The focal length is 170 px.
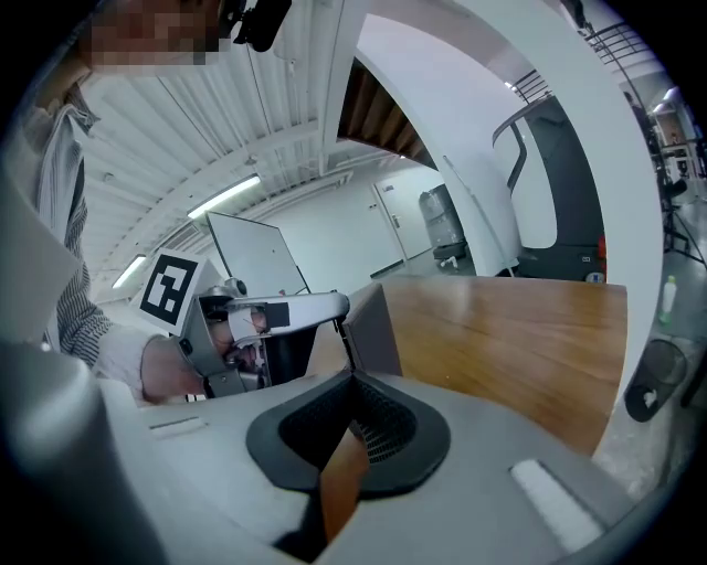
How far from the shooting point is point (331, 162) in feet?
8.81

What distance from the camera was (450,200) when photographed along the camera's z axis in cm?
199.3

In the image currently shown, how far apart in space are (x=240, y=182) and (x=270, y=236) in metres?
0.99

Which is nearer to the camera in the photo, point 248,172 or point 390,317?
point 390,317

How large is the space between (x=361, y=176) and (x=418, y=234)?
1.94m

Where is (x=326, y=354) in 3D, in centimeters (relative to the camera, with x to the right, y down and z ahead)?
(-7.5, 19.1, 42.8)

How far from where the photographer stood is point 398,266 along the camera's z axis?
3.74 meters

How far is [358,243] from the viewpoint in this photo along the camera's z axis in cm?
356.3

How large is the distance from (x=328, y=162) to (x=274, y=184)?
1.10m

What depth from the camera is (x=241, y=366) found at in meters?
0.12

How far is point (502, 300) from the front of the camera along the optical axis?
28.2 centimetres

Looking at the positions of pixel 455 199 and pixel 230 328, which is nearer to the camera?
pixel 230 328

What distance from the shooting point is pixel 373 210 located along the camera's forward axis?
3.60 m

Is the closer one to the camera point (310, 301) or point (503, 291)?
point (310, 301)

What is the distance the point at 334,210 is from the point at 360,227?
0.69 metres

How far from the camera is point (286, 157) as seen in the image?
2.15 m

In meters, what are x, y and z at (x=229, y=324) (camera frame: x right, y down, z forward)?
(-0.101, 0.033, 0.115)

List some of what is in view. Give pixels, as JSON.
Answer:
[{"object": "thin marker", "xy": [346, 348]}]
